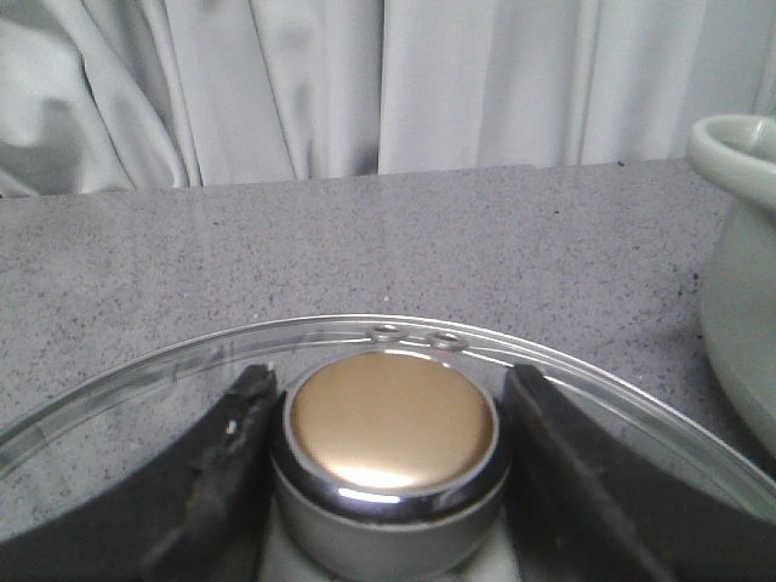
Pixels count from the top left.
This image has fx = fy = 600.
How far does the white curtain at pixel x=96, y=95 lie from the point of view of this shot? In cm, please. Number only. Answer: 46.9
